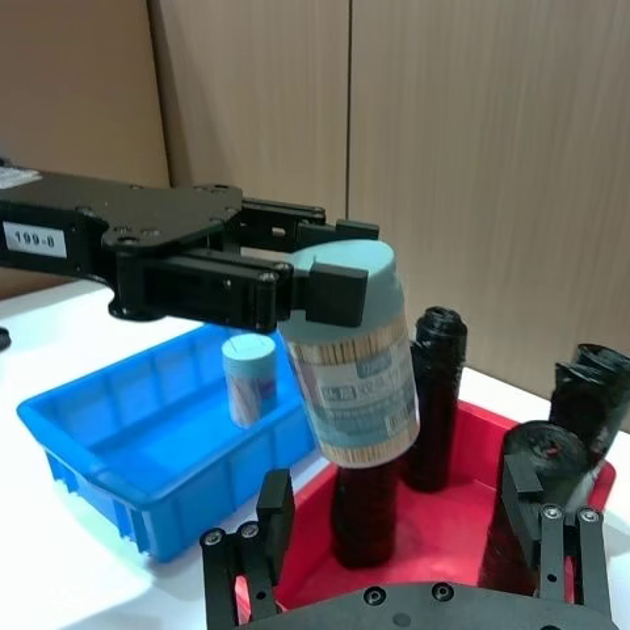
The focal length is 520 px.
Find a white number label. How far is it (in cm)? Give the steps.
Pixel: (32, 239)
Edge pixels: (5, 235), (65, 245)
Size in pixels = sqrt((65 - 5)^2 + (245 - 235)^2) = 61 px
Actual size ≈ 2.0 cm
Depth = focal length * actual size / size in pixels = 520 * 2.0 / 61 = 17.0 cm
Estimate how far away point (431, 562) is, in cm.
38.4
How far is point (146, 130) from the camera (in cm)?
84.8
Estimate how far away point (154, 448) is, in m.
0.477
